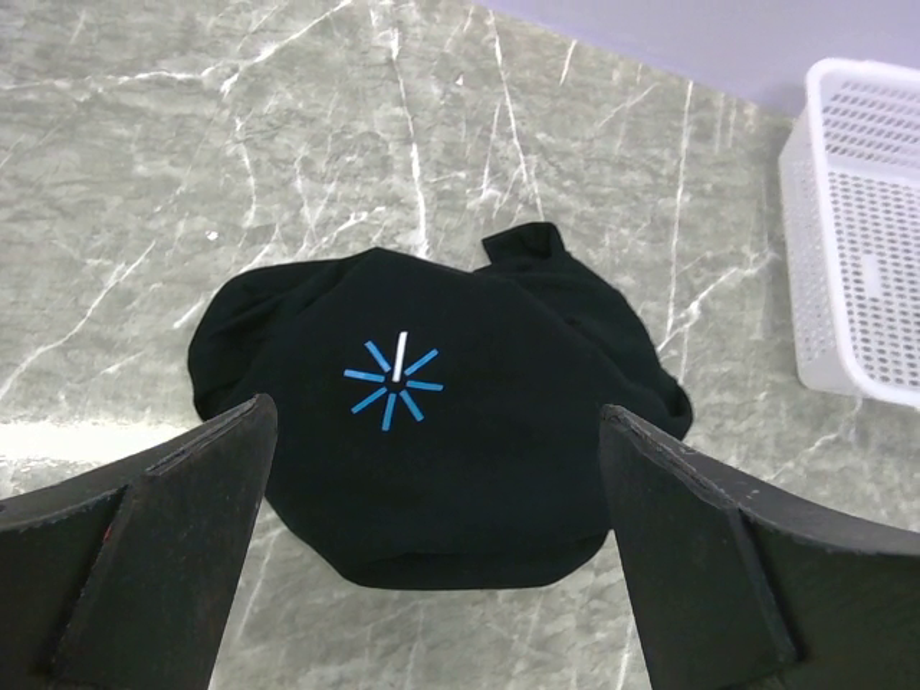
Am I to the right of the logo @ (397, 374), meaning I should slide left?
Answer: yes
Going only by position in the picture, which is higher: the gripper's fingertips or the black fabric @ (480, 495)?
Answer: the gripper's fingertips
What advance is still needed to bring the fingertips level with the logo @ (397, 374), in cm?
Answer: roughly 9.8 cm
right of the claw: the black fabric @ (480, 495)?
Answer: yes
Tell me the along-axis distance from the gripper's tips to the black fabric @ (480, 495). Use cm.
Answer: roughly 5.4 cm
